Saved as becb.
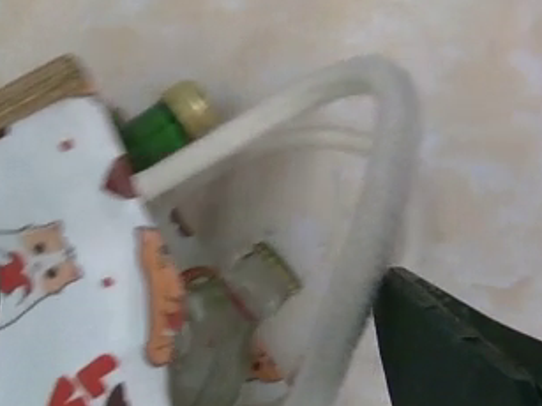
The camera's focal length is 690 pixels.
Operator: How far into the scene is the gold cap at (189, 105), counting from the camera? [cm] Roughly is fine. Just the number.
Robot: 30
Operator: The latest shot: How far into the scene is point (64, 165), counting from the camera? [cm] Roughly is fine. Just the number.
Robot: 22
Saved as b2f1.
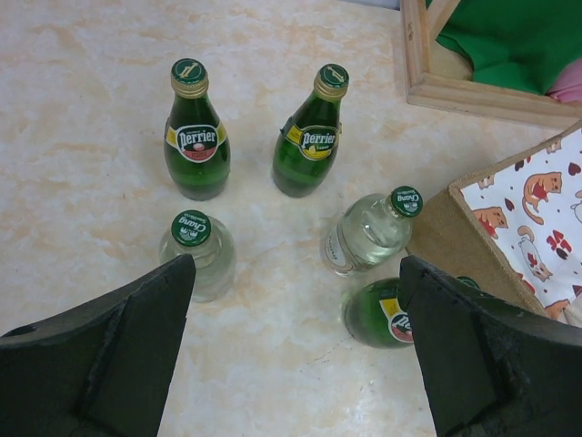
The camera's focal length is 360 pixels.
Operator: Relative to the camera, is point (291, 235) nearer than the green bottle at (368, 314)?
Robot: No
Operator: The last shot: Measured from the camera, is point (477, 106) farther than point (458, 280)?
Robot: Yes
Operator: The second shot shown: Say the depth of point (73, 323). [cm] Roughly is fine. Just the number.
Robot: 8
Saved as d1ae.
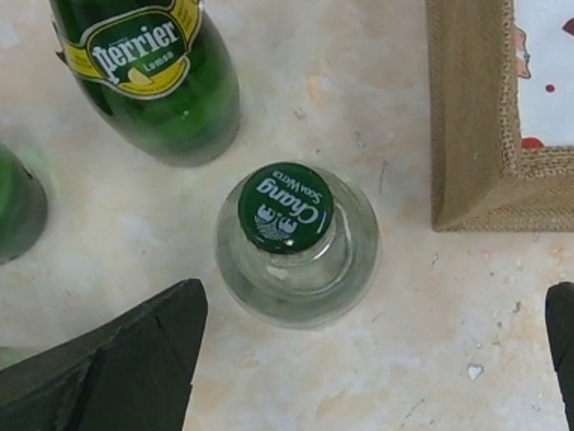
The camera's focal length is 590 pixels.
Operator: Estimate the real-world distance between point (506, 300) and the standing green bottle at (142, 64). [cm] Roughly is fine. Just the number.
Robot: 22
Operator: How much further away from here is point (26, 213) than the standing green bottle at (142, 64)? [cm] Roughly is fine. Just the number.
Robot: 8
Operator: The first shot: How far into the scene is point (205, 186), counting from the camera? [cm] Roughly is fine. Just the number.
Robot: 34
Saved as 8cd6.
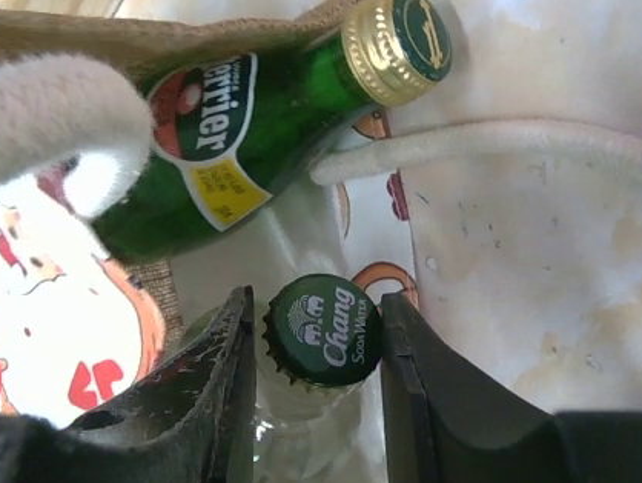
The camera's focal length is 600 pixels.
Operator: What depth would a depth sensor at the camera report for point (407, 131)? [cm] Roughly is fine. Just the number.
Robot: 19
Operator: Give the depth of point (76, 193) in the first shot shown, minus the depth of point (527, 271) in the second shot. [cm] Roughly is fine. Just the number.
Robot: -11
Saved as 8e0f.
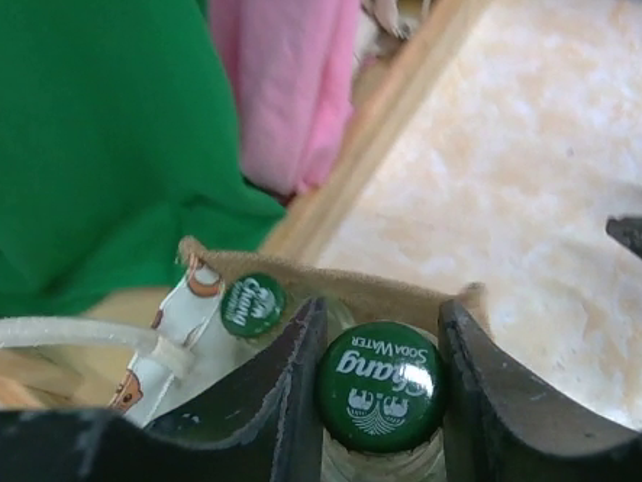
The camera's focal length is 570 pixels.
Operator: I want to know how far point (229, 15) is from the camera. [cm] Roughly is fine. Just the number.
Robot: 32
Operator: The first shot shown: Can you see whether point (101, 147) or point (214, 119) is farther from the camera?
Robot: point (214, 119)
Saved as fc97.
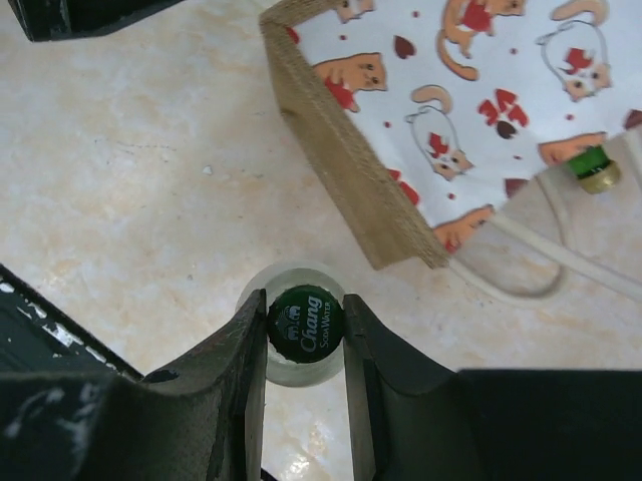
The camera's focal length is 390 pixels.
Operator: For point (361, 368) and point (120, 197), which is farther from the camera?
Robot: point (120, 197)
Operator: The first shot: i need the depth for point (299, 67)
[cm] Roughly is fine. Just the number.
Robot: 35
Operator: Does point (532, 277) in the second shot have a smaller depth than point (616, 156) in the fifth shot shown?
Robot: Yes
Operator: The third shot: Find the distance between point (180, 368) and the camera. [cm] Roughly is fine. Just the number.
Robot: 14
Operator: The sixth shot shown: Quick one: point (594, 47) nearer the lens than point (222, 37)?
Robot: Yes
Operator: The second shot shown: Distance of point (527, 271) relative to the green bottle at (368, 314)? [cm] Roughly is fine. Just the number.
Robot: 16
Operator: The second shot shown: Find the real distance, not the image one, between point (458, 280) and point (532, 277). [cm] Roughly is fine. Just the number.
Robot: 29
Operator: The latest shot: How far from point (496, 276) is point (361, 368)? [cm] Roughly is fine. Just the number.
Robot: 28
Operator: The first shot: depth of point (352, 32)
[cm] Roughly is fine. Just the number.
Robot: 35
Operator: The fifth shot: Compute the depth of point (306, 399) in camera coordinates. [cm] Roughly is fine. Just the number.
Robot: 8
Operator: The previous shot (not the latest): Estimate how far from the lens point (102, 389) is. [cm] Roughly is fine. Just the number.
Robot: 40
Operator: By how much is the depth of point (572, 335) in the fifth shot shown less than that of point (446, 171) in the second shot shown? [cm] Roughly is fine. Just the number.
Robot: 16
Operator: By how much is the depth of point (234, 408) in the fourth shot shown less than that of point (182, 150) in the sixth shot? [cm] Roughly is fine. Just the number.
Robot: 25
